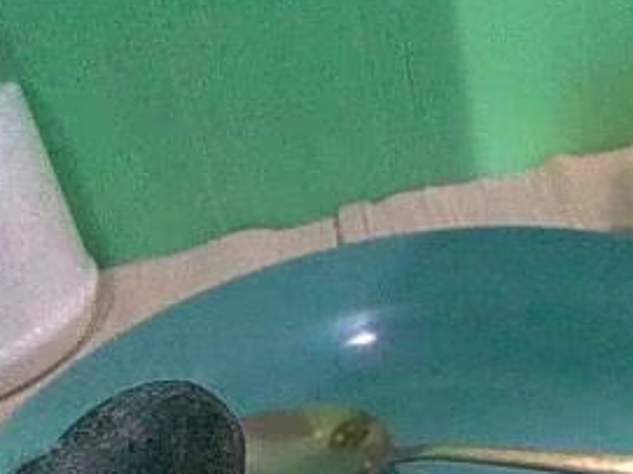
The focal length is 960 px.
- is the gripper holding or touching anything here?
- Can't tell from this view
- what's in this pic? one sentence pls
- A close, blurry view of a shiny teal rounded surface with a dark rounded thing and a thin gold-coloured piece at the bottom, a white object at the left, and a beige strip and green area behind.
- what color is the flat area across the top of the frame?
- Green
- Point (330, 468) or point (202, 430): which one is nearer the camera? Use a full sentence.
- Of point (330, 468) and point (202, 430), the camera is closer to point (202, 430).
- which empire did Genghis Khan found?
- The Mongol Empire
